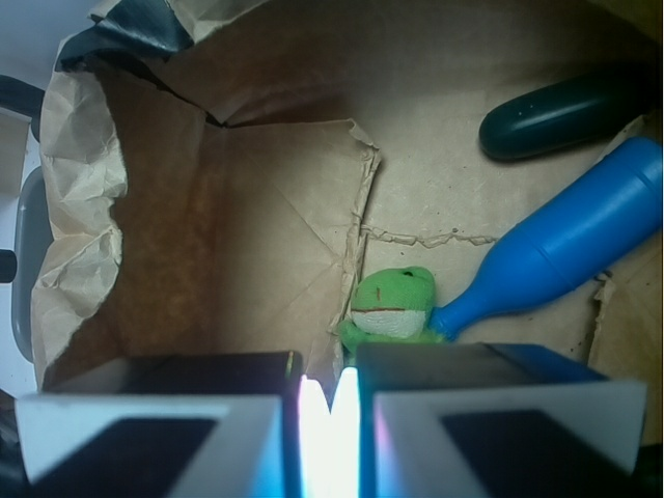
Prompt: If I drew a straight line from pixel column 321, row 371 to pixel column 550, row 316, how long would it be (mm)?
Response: About 108 mm

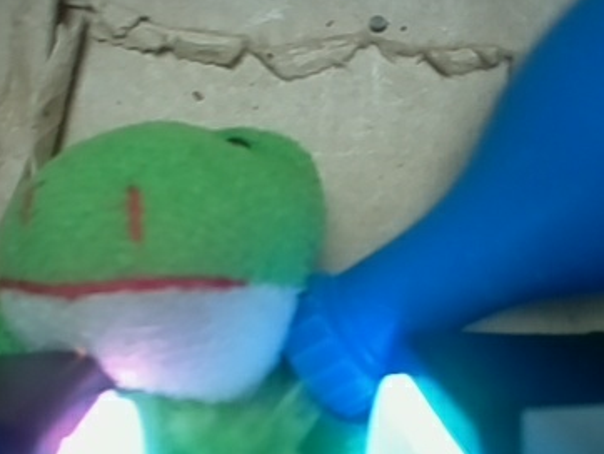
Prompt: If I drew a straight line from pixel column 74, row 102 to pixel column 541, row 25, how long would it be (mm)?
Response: About 67 mm

